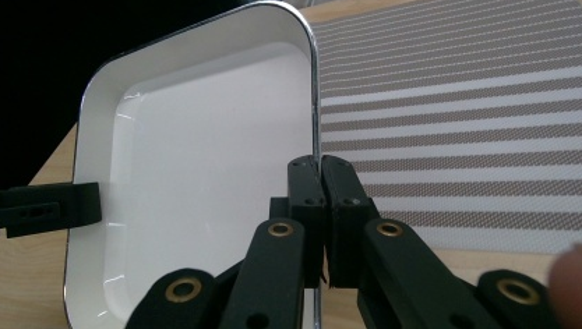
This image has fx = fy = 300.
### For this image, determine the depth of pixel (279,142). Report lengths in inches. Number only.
5.9

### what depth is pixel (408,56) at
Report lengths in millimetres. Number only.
303

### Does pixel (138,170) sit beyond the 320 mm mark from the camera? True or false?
False.

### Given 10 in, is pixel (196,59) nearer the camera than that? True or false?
True.

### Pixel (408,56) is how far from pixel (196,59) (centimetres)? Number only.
21.7

